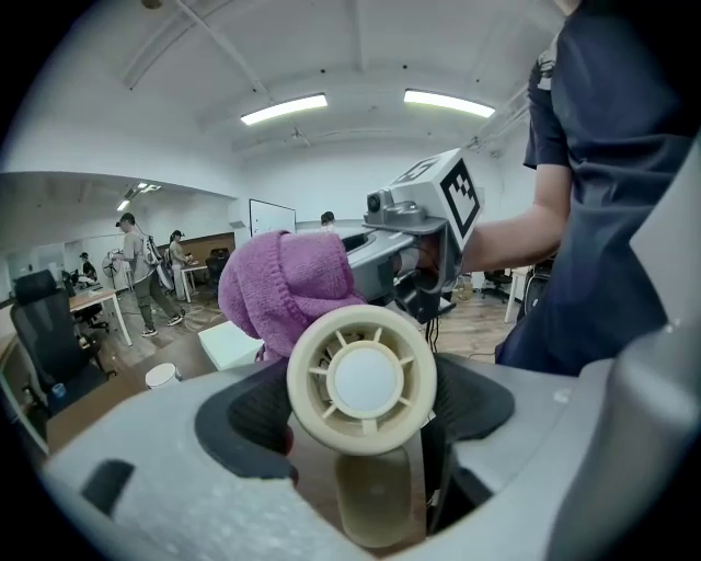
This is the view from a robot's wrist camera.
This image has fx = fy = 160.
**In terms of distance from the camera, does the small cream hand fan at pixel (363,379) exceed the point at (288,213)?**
nope

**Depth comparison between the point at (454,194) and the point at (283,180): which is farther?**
the point at (283,180)

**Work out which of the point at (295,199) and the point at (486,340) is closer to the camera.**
the point at (486,340)

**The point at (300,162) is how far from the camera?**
approx. 9.4 feet

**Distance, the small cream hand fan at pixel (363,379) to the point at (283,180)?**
approx. 12.6 feet

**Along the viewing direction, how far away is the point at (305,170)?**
approx. 9.5 feet

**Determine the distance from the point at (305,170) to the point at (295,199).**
approx. 2.1 feet

